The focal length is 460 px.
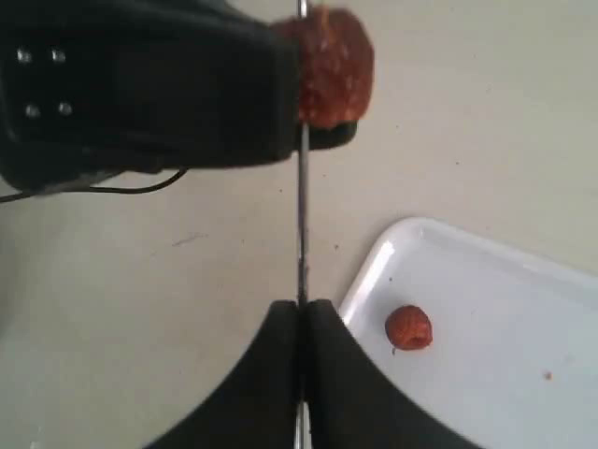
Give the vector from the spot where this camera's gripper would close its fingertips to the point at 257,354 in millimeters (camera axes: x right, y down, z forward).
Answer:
(-9, -5, -31)

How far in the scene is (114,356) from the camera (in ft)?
1.634

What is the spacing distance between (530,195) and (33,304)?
28.30 inches

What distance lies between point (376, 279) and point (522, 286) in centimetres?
9.2

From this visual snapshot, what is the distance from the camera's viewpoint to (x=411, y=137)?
0.352m

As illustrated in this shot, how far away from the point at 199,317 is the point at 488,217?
273mm

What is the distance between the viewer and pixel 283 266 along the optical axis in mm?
385

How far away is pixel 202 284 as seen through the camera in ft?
1.475

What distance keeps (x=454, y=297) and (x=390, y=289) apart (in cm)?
4.4

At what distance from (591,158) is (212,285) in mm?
320

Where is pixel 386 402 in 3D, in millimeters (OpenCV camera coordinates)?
(14, 31, 73)

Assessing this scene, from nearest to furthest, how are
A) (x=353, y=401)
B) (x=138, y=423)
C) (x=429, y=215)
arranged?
1. (x=353, y=401)
2. (x=429, y=215)
3. (x=138, y=423)

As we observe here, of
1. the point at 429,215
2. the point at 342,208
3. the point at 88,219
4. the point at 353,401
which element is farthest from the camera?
the point at 88,219

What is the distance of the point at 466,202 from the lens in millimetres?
297

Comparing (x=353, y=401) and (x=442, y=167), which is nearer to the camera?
(x=353, y=401)

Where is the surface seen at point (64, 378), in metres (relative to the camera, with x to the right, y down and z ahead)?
(-0.277, 0.204, 0.551)

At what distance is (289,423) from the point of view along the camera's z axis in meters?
0.067

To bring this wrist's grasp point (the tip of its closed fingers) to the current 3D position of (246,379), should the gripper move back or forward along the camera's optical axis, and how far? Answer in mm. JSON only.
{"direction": "back", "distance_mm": 40}

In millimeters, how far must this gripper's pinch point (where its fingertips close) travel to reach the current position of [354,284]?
201

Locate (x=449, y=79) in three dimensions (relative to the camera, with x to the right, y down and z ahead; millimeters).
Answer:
(115, -97, 352)

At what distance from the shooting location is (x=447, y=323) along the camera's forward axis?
270mm

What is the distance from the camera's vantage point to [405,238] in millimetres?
310

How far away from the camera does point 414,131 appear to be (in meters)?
0.353

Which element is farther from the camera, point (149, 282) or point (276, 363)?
point (149, 282)

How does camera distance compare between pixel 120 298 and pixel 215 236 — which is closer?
pixel 215 236

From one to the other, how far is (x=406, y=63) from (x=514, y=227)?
183mm

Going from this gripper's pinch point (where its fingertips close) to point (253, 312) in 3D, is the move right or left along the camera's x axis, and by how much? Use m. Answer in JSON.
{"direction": "left", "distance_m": 0.038}
